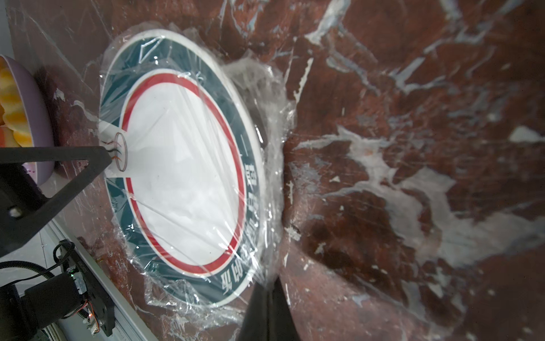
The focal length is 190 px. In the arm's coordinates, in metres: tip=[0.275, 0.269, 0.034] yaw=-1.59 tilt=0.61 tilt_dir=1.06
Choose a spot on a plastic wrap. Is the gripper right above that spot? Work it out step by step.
Plastic wrap: pixel (271, 97)
Where the gripper would land: (288, 254)
Gap right in the image ≈ -0.012 m
Gap up in the image ≈ 0.085 m
Image right, in the arm's axes = (cos(yaw), sin(yaw)) = (cos(-1.59), sin(-1.59)) = (-0.019, -1.000)
Image up, in the arm's axes = (-sin(yaw), cos(yaw)) = (1.000, -0.019)
Move = gap right · image right + gap up · image up = -0.012 · (-0.019, -1.000) + 0.085 · (1.000, -0.019) = (0.085, 0.010) m
New position = tip + move = (0.275, 0.269) + (0.085, 0.010) = (0.360, 0.279) m
Length of the move = √(0.085² + 0.010²) = 0.086 m
Lined up (within 0.02 m)? 0.086 ≥ 0.02, so no
